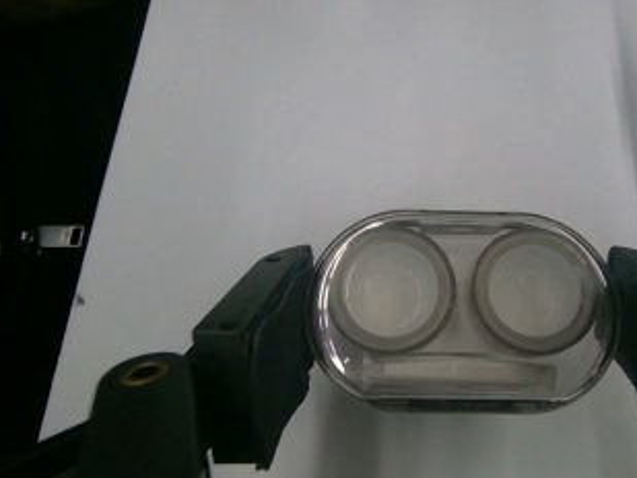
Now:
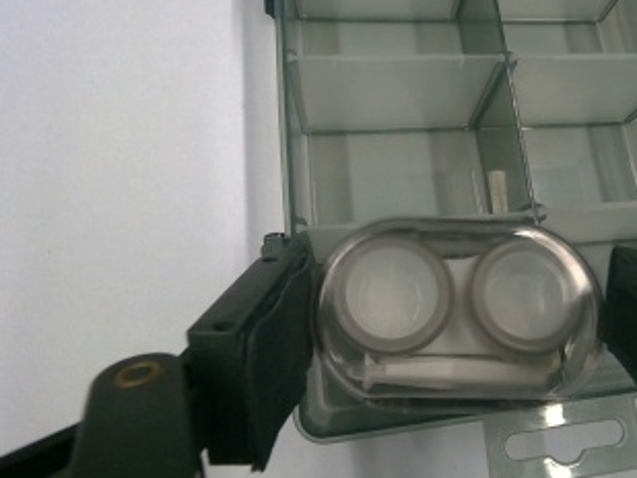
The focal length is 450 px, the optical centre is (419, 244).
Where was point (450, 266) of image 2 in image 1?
moved
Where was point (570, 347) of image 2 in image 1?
moved
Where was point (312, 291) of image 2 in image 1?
on the gripper
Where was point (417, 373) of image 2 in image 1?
moved
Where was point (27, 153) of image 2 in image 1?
hidden
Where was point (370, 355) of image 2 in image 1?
moved
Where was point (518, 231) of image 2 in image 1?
moved
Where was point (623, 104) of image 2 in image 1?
out of view
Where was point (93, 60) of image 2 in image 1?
[498, 169]
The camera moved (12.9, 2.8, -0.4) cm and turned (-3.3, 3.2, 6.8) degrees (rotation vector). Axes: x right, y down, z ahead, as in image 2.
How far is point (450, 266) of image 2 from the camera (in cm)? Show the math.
In image 1: it moved, so can't triangulate
Depth ≈ 8.2 cm
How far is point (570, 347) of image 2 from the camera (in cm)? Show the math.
In image 1: it moved, so can't triangulate
Depth ≈ 8.0 cm
